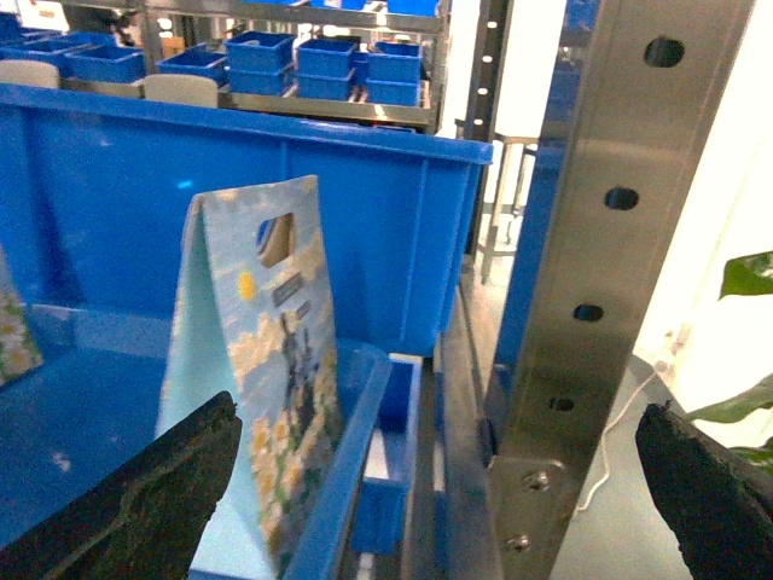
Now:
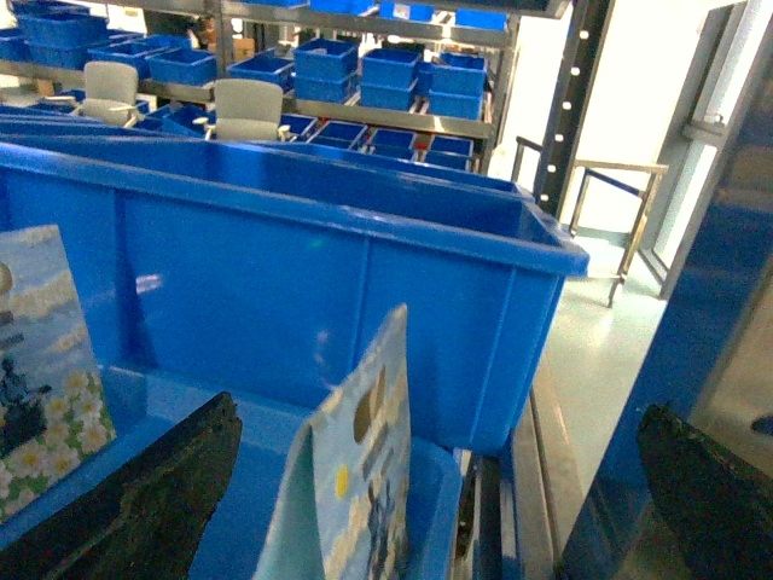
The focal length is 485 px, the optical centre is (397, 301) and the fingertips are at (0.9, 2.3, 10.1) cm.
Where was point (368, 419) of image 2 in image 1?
[276, 254]
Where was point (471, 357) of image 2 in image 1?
[394, 254]
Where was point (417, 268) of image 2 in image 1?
[335, 170]
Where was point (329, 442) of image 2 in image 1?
[225, 233]
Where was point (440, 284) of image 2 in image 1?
[358, 184]
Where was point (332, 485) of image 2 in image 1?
[234, 279]
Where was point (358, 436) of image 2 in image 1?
[264, 262]
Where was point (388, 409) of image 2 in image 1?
[301, 261]
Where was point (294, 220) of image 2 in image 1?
[210, 130]
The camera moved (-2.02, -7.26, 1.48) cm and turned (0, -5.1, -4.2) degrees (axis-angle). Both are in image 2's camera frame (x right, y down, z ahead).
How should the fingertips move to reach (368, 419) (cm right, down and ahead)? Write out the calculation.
In image 1: (276, 254)
Lens distortion: small
Corrected for the turn = (276, 254) rotated by (0, 5.1, 4.2) degrees = (325, 248)
Shift in y = 248 - 419 = -171 px
Pixels from centre = 248 - 301 = -53 px
Depth = (focal length * move down - pixels from centre * move ahead) / shift = (485 * (-7.26) - (-53) * 1.48) / (-171) = (-3521.1 - (-78.44)) / (-171) = -3442.66 / (-171) = 20.1 cm
Right of the camera = (x - centre x) * depth / focal length = (368 - 397) * 20.1 / 485 = -1.2 cm
Down from the camera = (y - centre y) * depth / focal length = (419 - 301) * 20.1 / 485 = 4.9 cm
From the fingertips = (right, down, depth) - fingertips = (-1.2, 4.9, 20.1) - (0.9, 2.3, 10.1) = (-2.1, 2.6, 10.0) cm
Between the fingers? no
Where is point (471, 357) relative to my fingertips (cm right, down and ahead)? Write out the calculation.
In image 1: (394, 254)
Lens distortion: small
Corrected for the turn = (394, 254) rotated by (0, 5.1, 4.2) degrees = (441, 255)
Shift in y = 255 - 357 = -102 px
Pixels from centre = 255 - 301 = -46 px
Depth = (focal length * move down - pixels from centre * move ahead) / shift = (485 * (-7.26) - (-46) * 1.48) / (-102) = (-3521.1 - (-68.08)) / (-102) = -3453.02 / (-102) = 33.9 cm
Right of the camera = (x - centre x) * depth / focal length = (471 - 397) * 33.9 / 485 = 5.2 cm
Down from the camera = (y - centre y) * depth / focal length = (357 - 301) * 33.9 / 485 = 3.9 cm
From the fingertips = (right, down, depth) - fingertips = (5.2, 3.9, 33.9) - (0.9, 2.3, 10.1) = (4.3, 1.6, 23.8) cm
Between the fingers? no
